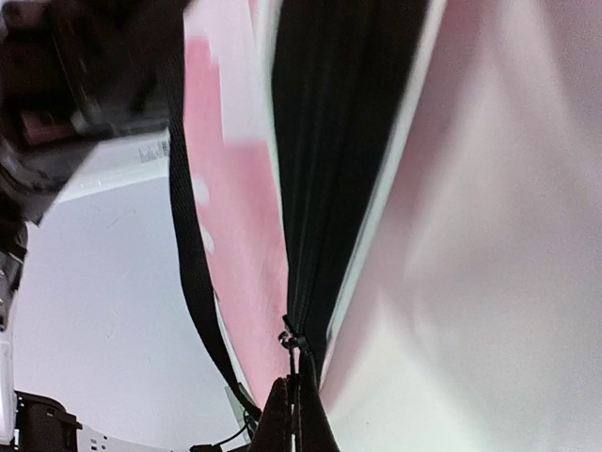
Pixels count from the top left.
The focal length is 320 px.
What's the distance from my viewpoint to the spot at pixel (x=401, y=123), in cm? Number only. 8.2
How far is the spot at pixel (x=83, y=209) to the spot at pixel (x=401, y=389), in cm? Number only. 60.5
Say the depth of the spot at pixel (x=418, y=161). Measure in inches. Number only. 3.3
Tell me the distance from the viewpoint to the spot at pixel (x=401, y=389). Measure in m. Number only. 0.113
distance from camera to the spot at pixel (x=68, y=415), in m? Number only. 0.275
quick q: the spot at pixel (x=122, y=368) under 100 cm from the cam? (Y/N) Y
